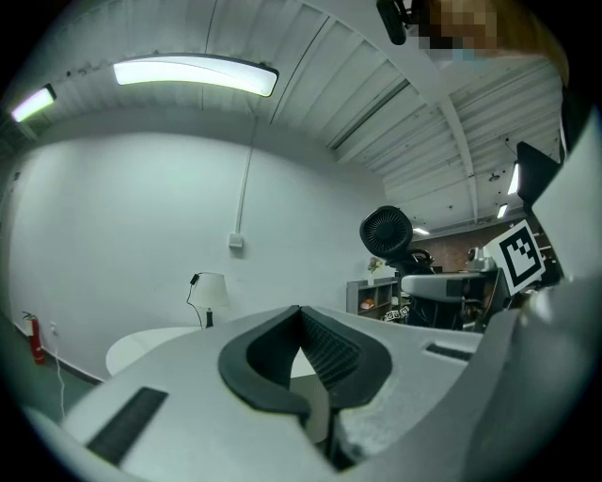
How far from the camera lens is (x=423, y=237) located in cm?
446.5

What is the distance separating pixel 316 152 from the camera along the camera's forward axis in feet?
4.76

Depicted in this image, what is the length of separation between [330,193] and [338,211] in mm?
203

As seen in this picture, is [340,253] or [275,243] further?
[340,253]

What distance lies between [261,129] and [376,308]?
2.18m

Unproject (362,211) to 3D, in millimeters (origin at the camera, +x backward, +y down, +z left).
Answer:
(-1625, -345, -746)

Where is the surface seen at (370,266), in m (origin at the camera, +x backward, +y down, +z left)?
(-1.380, 0.284, -0.719)

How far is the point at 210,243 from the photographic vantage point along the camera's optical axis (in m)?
0.84

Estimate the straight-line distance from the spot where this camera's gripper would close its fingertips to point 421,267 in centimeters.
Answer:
15.8

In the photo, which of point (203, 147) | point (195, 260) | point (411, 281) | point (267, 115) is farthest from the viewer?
point (267, 115)

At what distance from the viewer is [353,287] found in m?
1.23

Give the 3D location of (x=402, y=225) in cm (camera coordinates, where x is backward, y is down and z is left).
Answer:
(-16.4, -1.9, -13.3)

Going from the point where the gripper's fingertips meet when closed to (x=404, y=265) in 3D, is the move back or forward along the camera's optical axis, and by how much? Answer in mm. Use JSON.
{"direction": "forward", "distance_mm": 56}

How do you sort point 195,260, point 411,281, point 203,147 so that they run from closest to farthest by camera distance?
point 411,281 < point 195,260 < point 203,147

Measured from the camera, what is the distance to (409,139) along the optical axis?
1.29 m

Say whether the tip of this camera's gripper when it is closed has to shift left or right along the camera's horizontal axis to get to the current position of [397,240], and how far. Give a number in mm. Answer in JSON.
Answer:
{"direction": "right", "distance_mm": 120}

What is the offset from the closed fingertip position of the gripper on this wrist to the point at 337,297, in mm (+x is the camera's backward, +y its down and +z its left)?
(-1125, 476, -325)

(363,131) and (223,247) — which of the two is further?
(363,131)

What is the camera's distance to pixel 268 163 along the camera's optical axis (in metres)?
1.14

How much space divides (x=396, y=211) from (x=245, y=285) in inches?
37.78

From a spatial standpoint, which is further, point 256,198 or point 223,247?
point 256,198

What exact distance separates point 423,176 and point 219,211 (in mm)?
3026

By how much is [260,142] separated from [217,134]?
1.275 ft

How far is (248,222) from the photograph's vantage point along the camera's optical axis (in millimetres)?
986

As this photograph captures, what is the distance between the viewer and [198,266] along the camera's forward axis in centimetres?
78.4

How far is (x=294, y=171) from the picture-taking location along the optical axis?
1257 mm

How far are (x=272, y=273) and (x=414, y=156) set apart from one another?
7.852 ft
